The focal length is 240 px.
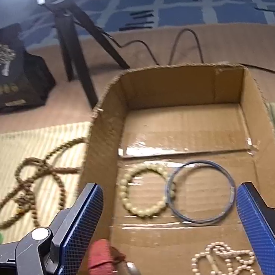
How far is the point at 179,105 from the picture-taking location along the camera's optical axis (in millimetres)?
308

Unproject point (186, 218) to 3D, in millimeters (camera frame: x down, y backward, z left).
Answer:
(80, -218, -46)

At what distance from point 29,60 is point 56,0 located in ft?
0.402

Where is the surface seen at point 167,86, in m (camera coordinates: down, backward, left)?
(-0.064, -0.291, -0.037)

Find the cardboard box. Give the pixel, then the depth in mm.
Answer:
[262,115], 213 mm

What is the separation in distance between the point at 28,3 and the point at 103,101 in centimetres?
91.9

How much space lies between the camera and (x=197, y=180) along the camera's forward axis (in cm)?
24.3

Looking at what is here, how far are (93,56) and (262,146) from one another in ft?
1.213

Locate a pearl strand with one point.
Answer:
(227,271)

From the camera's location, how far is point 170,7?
568mm

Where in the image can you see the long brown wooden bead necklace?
(25, 184)

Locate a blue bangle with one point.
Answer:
(200,191)

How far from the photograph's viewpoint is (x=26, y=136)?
13.79 inches

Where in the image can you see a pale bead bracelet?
[145,190]

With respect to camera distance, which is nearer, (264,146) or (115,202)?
(264,146)

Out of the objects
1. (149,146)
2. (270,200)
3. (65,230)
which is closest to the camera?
(65,230)

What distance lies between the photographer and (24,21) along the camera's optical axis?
80.6 cm

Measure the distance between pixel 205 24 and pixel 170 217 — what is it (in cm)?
43.1

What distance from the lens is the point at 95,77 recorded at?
16.24 inches

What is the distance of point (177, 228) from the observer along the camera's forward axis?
0.715 ft

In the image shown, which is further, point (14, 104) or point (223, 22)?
point (223, 22)

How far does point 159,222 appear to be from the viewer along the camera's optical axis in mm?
226
